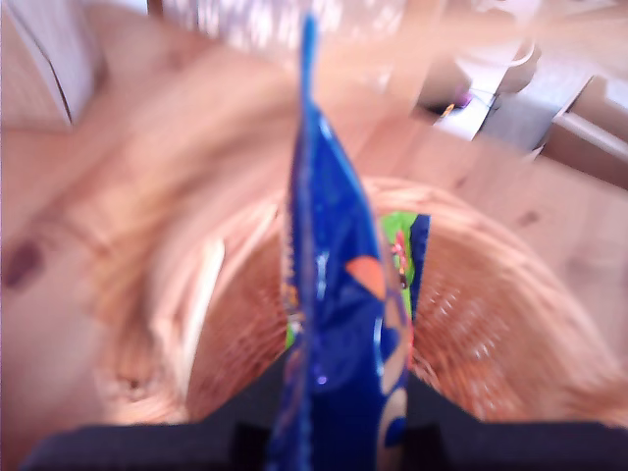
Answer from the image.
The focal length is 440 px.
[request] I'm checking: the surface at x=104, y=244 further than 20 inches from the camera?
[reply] no
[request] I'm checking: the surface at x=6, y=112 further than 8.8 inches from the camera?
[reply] yes
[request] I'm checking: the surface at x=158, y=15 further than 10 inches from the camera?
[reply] yes
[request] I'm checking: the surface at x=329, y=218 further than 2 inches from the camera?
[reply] yes
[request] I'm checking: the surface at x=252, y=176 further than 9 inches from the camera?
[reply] yes
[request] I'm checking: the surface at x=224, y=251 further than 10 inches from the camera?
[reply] no
